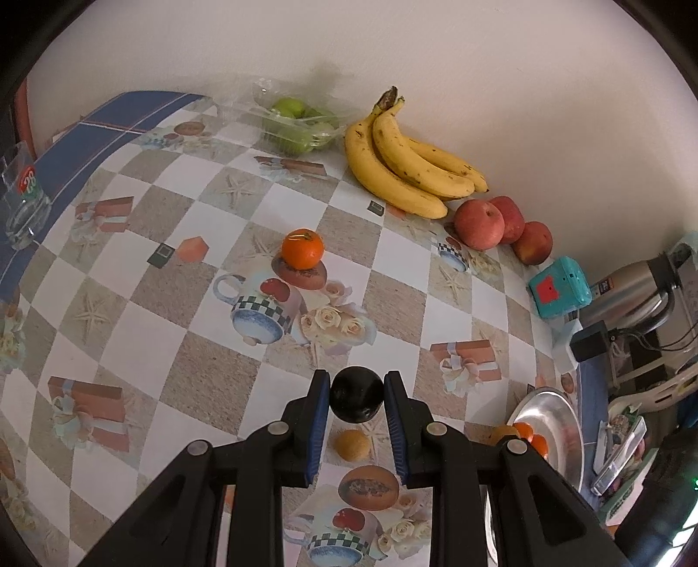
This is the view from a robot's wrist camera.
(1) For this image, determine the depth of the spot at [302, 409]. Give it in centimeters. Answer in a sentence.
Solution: The range from the camera to the spot at [302, 409] is 9.0 centimeters.
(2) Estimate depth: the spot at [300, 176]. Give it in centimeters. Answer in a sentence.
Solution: The camera sees the spot at [300, 176] at a depth of 29.3 centimeters.
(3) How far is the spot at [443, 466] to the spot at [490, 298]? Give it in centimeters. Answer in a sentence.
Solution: The straight-line distance between the spot at [443, 466] and the spot at [490, 298] is 31.1 centimeters.
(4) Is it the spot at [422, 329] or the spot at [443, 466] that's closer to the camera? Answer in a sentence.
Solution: Between the spot at [422, 329] and the spot at [443, 466], the one more in the foreground is the spot at [443, 466].
